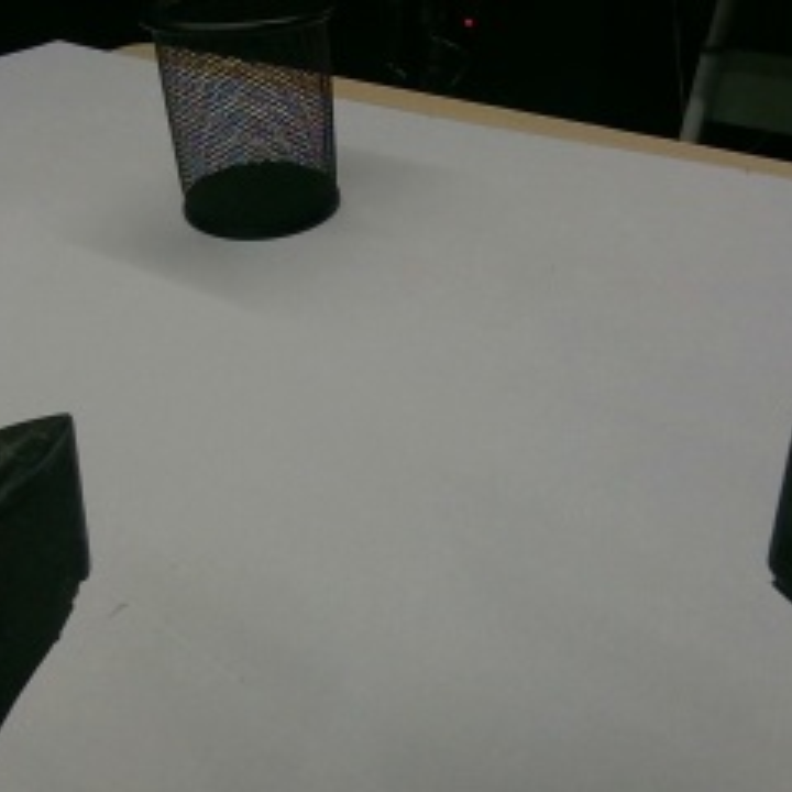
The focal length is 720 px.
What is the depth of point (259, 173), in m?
0.334
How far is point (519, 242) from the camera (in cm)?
34.5
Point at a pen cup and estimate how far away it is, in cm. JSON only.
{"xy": [242, 51], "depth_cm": 29.8}
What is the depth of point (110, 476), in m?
0.234
